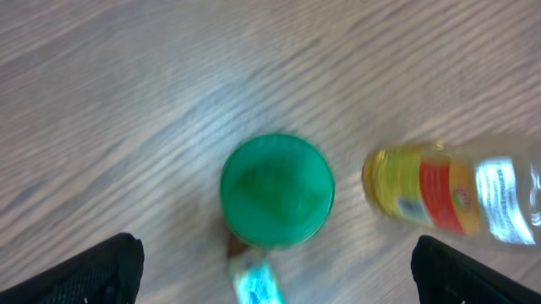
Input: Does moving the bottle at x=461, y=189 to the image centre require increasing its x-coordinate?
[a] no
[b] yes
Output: a
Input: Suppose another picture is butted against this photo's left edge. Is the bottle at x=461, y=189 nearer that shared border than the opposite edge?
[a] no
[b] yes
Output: a
